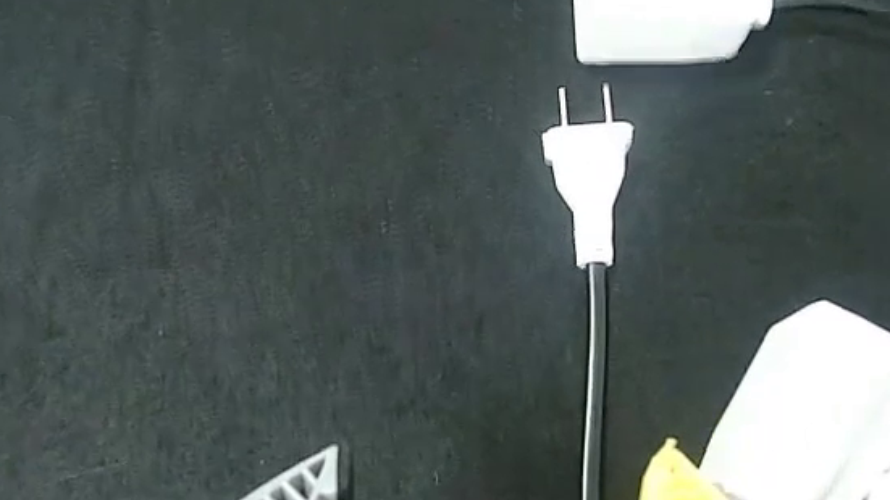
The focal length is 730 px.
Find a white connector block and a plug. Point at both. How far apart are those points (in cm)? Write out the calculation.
White connector block: pixel (645, 12), depth ≈ 21.3 cm
Plug: pixel (587, 154), depth ≈ 20.6 cm
Difference across the image ≈ 4.7 cm
Depth difference = 21.3 - 20.6 = 0.7 cm
Total distance = √(difference across the image² + depth difference²) = √(4.7² + 0.7²) = 4.8 cm
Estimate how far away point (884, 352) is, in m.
0.162
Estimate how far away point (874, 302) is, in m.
0.195
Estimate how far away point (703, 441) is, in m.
0.188
